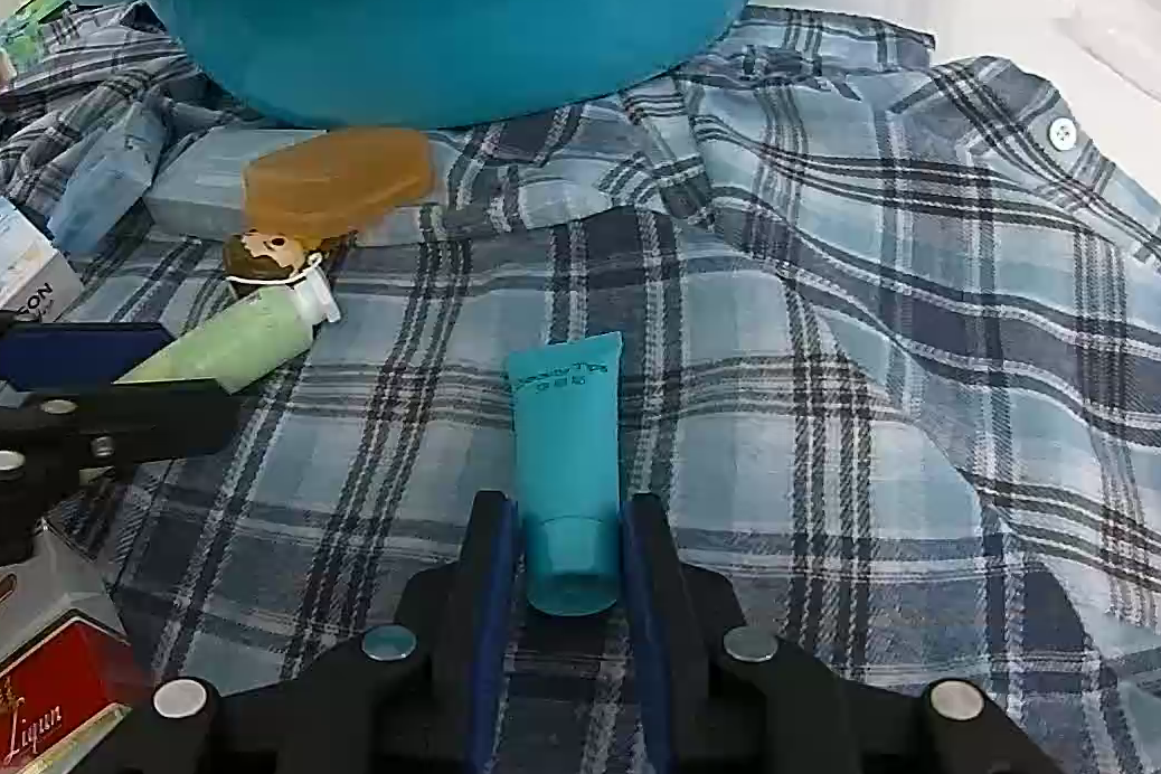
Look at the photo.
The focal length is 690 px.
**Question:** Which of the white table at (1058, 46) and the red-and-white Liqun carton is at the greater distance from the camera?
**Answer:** white table

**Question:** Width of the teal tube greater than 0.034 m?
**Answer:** No

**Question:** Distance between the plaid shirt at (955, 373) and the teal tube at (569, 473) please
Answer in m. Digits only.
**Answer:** 0.097

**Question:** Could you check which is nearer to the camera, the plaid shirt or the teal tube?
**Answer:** teal tube

